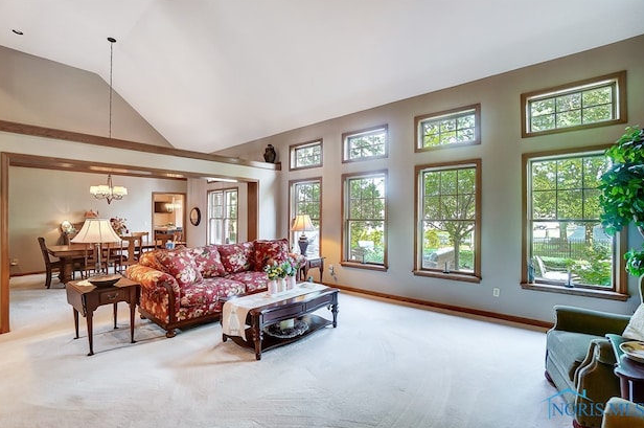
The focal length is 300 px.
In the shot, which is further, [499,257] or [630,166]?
[499,257]

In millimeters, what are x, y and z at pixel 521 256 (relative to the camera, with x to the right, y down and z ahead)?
(2665, 574, 4032)

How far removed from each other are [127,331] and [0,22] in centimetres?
639

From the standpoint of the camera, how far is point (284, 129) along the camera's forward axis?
6903 mm

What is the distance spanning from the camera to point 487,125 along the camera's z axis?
429 centimetres

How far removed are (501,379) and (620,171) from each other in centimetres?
226

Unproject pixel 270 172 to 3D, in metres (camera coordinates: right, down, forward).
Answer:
(-1.18, -0.95, 6.95)

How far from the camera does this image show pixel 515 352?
10.3 feet

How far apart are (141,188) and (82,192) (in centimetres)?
146

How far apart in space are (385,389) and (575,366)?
134 cm

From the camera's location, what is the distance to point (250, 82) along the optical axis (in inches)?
234

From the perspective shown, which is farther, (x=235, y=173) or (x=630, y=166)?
(x=235, y=173)

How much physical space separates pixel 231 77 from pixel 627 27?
5.84 meters

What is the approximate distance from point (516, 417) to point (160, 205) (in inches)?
486

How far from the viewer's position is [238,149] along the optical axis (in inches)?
319

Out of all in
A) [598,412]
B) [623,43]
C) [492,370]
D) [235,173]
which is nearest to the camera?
[598,412]

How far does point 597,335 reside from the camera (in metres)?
2.41

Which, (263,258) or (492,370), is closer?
(492,370)

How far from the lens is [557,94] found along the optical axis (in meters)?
3.85

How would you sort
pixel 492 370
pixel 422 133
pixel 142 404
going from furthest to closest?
1. pixel 422 133
2. pixel 492 370
3. pixel 142 404

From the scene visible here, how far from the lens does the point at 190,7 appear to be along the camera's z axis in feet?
15.9

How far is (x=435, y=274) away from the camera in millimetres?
4727

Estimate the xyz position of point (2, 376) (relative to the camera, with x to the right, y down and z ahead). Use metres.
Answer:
(-2.80, 1.42, 2.66)
